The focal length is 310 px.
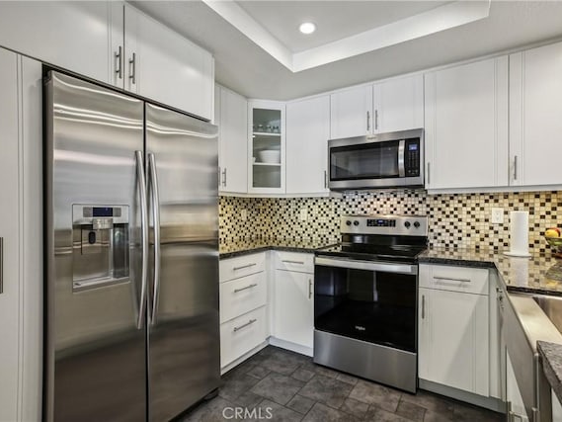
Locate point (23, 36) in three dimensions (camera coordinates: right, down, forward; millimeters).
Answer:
(-982, -666, 1190)

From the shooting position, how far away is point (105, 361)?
139 centimetres

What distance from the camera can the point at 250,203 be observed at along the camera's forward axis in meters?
3.22

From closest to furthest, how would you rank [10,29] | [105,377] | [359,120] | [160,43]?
[10,29]
[105,377]
[160,43]
[359,120]

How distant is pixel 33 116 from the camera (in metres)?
1.22

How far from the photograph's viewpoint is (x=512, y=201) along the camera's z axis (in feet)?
7.21

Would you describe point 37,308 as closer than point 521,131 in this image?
Yes

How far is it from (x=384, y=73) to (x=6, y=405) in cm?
278

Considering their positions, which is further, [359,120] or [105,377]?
[359,120]

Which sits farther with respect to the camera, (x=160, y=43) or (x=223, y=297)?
(x=223, y=297)

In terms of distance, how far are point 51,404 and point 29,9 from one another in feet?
5.05

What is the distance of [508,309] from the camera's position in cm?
125

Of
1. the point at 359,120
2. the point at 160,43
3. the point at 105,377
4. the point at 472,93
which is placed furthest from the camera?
the point at 359,120

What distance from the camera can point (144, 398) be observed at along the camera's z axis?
154 cm

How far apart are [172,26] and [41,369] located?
1782mm

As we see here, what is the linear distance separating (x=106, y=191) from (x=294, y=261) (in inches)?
60.7

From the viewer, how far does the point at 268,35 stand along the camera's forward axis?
2039mm

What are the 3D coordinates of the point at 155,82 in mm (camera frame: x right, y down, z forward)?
(-675, -692, 1670)

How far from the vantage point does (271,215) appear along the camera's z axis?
11.0ft

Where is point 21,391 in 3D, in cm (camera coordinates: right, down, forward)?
(-99, 69, 119)

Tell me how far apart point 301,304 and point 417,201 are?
1.29 m

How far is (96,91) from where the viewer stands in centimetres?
135

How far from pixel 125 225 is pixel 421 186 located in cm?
196
